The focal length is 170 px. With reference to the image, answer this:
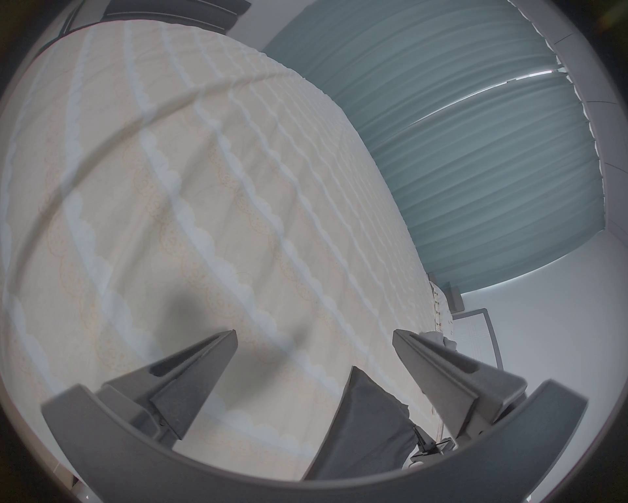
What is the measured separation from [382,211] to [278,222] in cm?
52.8

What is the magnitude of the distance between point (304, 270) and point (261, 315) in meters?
0.073

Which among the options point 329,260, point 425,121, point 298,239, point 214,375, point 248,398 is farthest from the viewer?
point 425,121

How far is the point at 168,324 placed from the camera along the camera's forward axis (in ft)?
0.271

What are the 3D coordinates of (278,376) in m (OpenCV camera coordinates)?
(-0.030, 0.109, 0.127)

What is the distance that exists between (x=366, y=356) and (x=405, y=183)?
1453mm

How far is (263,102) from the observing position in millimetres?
237

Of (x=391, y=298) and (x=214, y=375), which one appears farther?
(x=391, y=298)

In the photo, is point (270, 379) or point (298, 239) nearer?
point (270, 379)

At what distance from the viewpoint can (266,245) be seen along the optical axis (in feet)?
0.535

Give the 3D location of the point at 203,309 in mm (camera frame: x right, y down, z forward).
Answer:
(-77, 41, 104)

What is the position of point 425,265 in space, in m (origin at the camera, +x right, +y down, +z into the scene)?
(1.138, 0.140, 1.526)

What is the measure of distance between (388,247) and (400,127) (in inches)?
47.70

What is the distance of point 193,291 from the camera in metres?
0.103

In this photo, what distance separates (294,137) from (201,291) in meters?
0.296

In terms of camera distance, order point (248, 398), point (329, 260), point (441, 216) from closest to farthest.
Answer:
1. point (248, 398)
2. point (329, 260)
3. point (441, 216)

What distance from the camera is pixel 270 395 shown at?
0.114 meters

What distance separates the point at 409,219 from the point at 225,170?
1.589m

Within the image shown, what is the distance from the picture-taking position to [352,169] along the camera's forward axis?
48.6cm

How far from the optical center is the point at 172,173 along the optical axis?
10.6cm

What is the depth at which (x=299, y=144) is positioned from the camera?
0.917 ft

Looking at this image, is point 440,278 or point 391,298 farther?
point 440,278

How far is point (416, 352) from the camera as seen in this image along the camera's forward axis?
2.56 inches
